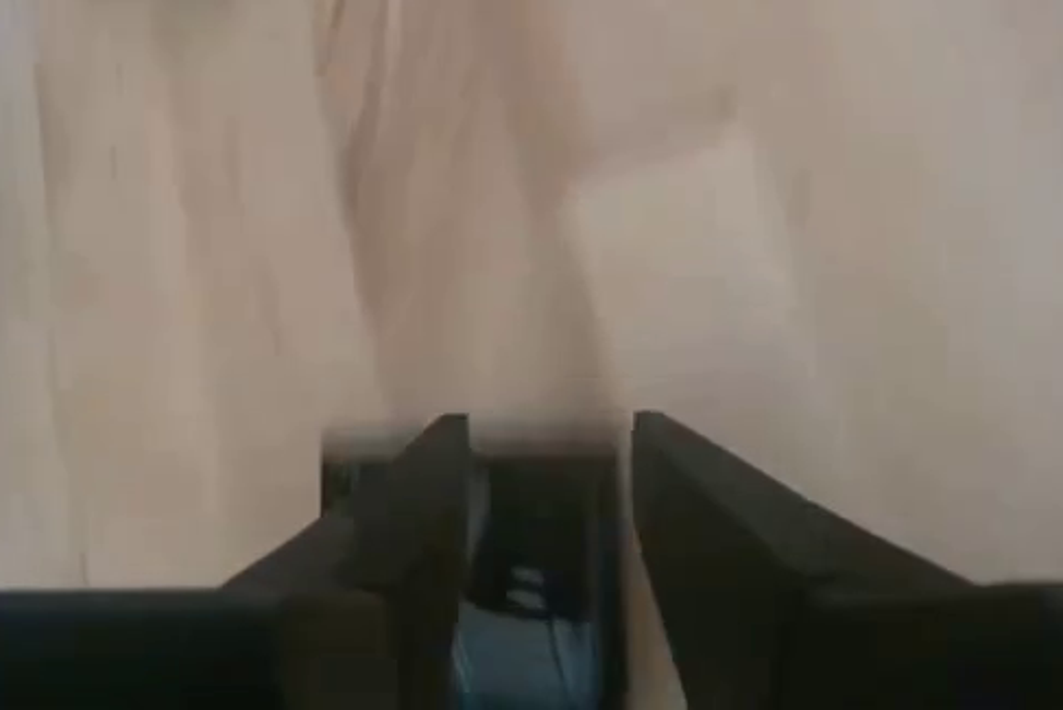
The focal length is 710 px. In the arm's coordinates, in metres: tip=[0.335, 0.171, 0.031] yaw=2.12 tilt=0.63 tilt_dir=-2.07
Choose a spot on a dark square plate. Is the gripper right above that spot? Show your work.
Dark square plate: pixel (544, 547)
Where the gripper would land: (607, 446)
Gap right in the image ≈ -0.013 m
Gap up in the image ≈ -0.020 m
Image right, in the arm's axes = (cos(yaw), sin(yaw)) = (cos(2.12), sin(2.12)) = (-0.522, 0.853)
Image up, in the arm's axes = (-sin(yaw), cos(yaw)) = (-0.853, -0.522)
Move = gap right · image right + gap up · image up = -0.013 · (-0.522, 0.853) + (-0.020) · (-0.853, -0.522) = (0.024, -0.001) m
Target = tip + move = (0.335, 0.171) + (0.024, -0.001) = (0.359, 0.170) m
Distance to move = √(0.024² + (-0.001)²) = 0.024 m
Lined up (within 0.02 m)? 0.024 ≥ 0.02, so no
